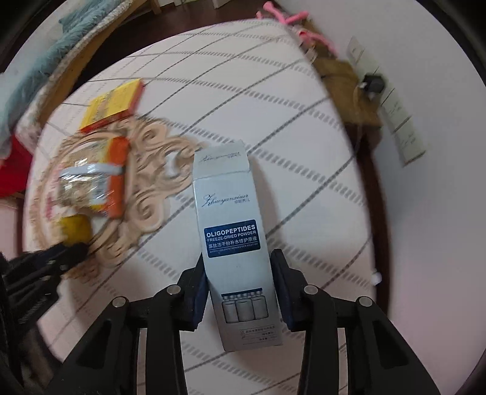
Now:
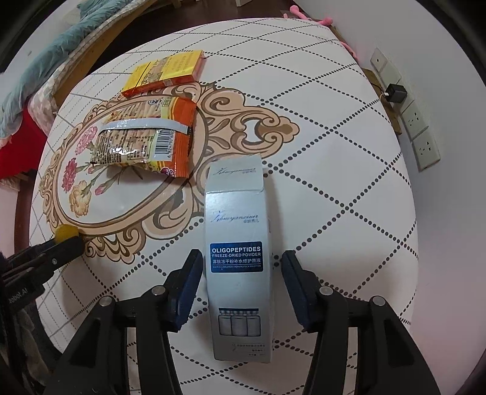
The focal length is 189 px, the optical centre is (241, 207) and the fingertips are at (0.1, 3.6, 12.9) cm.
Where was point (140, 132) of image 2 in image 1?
[85, 177]
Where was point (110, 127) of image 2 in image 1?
[65, 173]
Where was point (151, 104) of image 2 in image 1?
[92, 148]
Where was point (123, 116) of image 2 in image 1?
[75, 160]
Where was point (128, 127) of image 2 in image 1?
[77, 173]
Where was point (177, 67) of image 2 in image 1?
[118, 101]
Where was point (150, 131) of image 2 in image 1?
[91, 176]
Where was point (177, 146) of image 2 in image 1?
[111, 188]
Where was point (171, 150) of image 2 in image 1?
[106, 193]
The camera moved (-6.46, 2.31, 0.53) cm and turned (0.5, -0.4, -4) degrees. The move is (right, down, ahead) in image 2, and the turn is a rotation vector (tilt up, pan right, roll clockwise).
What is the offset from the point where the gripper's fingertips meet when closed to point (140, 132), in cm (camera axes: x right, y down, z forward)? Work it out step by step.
Match in image 1: (85, 177)
Lens distortion: too large to triangulate
Depth by eye ≈ 12.8 cm
Right of the camera ≈ -8.2 cm
Down from the camera ≈ -6.0 cm
Offset = (right, down, depth) - fingertips = (-8.2, -6.0, 12.8) - (0.1, 3.6, 12.9) = (-8.3, -9.6, -0.1) cm
Between the fingers? no
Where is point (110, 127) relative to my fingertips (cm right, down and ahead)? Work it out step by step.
Match in image 1: (65, 173)
Lens distortion: too large to triangulate
Depth by eye ≈ 12.3 cm
Right of the camera ≈ -11.4 cm
Down from the camera ≈ -6.9 cm
Offset = (right, down, depth) - fingertips = (-11.4, -6.9, 12.3) - (0.1, 3.6, 12.9) = (-11.5, -10.5, -0.6) cm
Between the fingers? no
